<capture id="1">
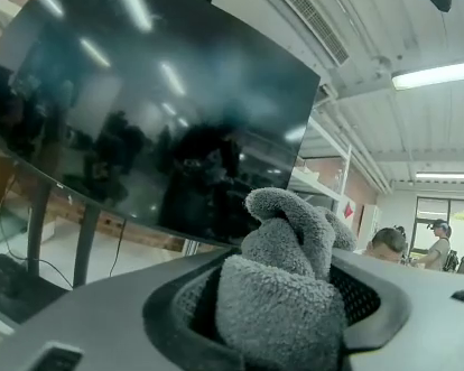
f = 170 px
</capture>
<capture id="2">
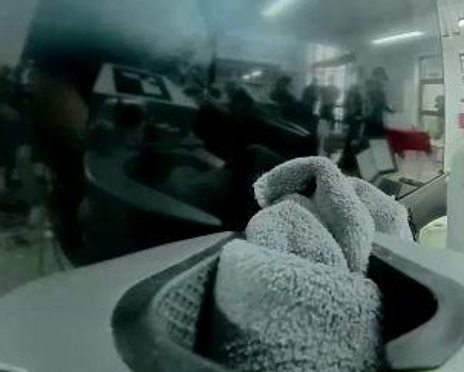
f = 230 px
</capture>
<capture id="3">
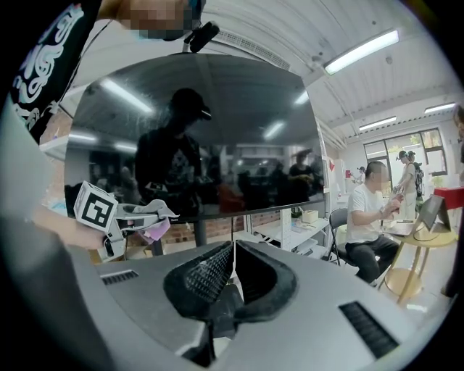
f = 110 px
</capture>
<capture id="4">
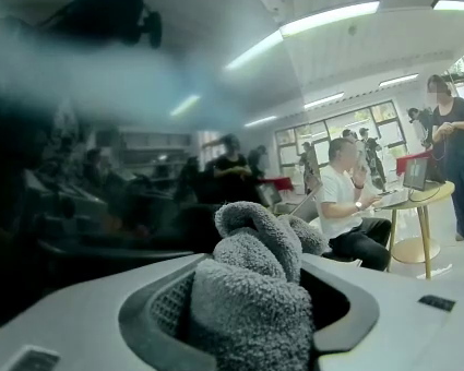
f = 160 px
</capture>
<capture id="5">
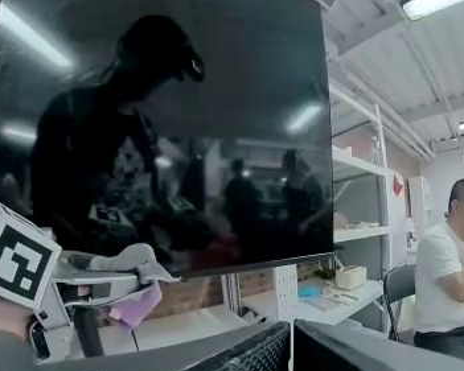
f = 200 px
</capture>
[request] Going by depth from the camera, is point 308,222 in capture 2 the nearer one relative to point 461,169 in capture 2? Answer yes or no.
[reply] Yes
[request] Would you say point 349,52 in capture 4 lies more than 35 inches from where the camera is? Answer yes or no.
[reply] Yes
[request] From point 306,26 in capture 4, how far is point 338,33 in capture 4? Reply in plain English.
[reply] About 53 inches, straight-line.
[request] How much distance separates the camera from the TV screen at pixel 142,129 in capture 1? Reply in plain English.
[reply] 17 inches, roughly.
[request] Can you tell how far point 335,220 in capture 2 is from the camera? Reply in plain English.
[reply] It's about 4 inches away.
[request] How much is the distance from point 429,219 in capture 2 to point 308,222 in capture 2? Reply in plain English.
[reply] Best guess: 48 inches.
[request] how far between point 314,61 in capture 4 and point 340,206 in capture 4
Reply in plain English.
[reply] It's about 119 inches.
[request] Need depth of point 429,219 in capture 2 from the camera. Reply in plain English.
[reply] About 35 inches from the camera.
